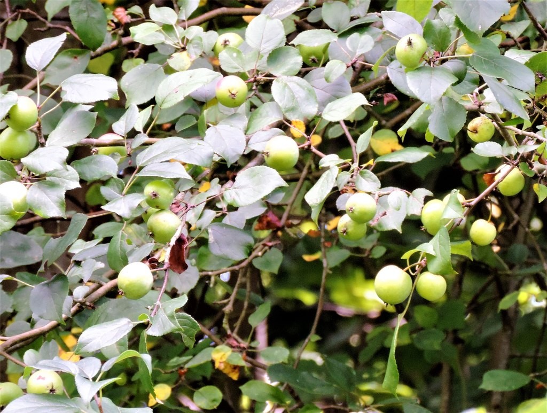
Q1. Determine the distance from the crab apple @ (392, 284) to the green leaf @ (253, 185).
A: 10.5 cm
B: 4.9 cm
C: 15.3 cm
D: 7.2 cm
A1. C

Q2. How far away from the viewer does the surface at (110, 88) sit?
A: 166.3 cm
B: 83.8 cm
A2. B

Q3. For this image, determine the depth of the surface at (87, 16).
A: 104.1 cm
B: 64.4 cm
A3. A

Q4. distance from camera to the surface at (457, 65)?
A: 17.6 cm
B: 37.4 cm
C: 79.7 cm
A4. C

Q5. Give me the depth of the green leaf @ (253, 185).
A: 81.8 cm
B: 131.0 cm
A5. A

